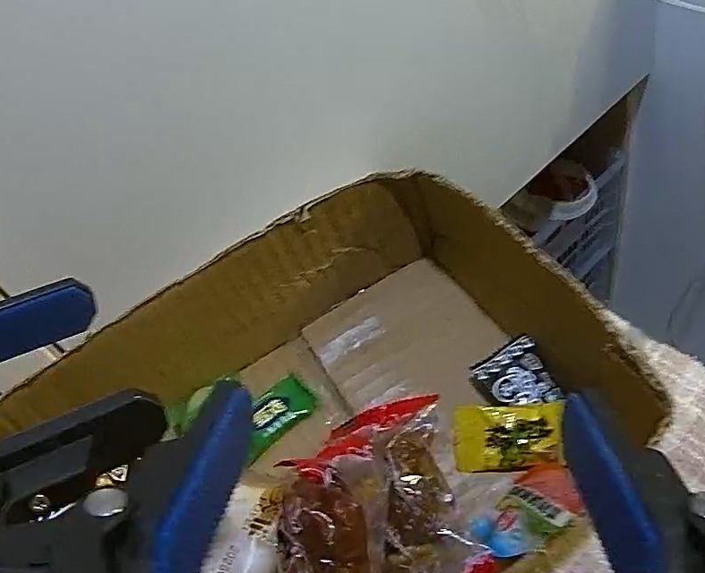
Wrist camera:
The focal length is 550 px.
depth reading for the surface at 280,90 - 11.3 inches
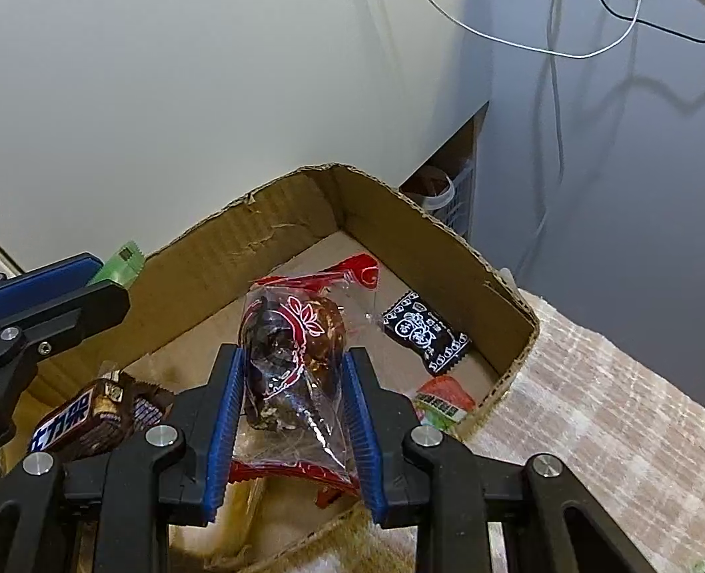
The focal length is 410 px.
depth reading for the surface at 0,395 - 3.2 inches
